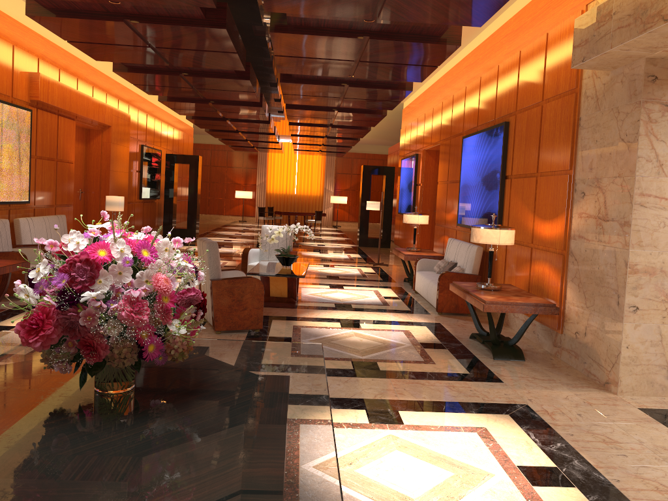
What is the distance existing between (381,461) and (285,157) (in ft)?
85.7

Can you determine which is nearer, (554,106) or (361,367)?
(361,367)

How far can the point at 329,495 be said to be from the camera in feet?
4.80

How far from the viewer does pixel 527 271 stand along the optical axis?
661 centimetres

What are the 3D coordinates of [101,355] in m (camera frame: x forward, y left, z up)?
(1.91, 0.77, -0.42)

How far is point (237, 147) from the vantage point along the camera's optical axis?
23.6 metres

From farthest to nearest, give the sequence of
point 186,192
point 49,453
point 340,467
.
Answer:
point 186,192 → point 340,467 → point 49,453

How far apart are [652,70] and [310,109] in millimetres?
8292

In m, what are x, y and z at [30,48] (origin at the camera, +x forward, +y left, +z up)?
(8.95, 4.70, 2.77)

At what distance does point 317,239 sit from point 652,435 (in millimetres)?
16233

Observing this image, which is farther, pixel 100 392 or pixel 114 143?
pixel 114 143

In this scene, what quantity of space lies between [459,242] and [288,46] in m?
3.77

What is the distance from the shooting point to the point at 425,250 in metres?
10.6

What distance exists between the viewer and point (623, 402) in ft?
15.0

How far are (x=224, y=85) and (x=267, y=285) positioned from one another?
3.99m

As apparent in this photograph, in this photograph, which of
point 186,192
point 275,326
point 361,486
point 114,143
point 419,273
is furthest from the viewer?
point 186,192

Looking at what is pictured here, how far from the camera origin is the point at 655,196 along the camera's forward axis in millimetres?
4657

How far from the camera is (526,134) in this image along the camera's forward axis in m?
6.84

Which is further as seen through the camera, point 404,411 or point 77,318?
point 404,411

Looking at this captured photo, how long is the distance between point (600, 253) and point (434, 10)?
268 cm

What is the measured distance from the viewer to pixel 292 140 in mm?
19313

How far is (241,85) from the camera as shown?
979 cm

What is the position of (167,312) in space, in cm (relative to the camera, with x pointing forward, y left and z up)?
(200, 58, -29)
